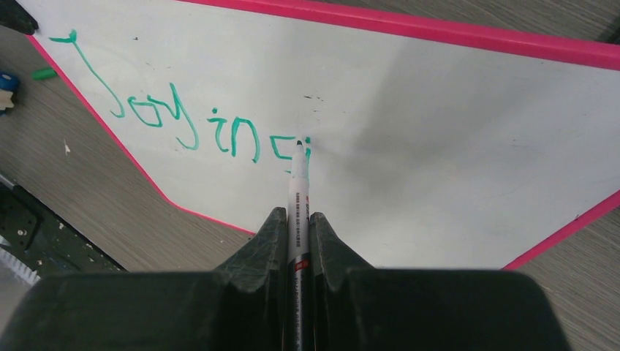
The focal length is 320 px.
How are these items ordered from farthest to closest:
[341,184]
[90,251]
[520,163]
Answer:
1. [90,251]
2. [341,184]
3. [520,163]

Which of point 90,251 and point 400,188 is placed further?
point 90,251

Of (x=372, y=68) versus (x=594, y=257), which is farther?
(x=594, y=257)

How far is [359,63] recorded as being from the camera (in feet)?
0.455

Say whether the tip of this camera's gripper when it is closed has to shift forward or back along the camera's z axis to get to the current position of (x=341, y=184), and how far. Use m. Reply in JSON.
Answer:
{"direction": "forward", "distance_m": 0.071}

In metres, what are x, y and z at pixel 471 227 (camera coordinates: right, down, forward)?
(0.109, 0.032, 0.207)

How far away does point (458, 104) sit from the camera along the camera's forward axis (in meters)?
0.138

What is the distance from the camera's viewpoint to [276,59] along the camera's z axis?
0.152 m

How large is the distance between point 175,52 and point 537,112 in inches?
6.93

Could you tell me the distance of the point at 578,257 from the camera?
31.6 cm

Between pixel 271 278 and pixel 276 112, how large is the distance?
0.406 ft

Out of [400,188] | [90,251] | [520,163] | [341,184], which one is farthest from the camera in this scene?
[90,251]

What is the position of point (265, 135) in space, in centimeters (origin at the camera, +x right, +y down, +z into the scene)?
(-2.7, -2.8, 20.5)

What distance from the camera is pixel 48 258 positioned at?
48.2 centimetres

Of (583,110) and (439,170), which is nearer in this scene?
(583,110)

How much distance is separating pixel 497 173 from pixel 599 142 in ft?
0.136

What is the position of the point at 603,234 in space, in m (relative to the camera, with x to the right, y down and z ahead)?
(0.294, 0.054, 0.309)

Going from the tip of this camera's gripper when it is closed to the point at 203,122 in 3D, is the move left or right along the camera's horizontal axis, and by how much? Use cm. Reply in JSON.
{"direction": "left", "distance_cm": 6.7}

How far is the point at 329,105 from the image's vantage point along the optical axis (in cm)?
16.4

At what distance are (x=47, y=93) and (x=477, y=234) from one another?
0.565 meters

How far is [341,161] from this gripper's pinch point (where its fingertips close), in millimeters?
63

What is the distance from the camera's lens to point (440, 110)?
14.4 centimetres

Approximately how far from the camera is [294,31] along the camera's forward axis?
0.137m

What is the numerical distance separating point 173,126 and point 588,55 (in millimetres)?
233

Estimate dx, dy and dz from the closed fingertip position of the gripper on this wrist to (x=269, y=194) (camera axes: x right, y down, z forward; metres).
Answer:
(-0.029, -0.005, 0.125)

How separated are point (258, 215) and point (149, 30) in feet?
0.642

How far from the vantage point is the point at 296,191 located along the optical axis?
0.448 ft
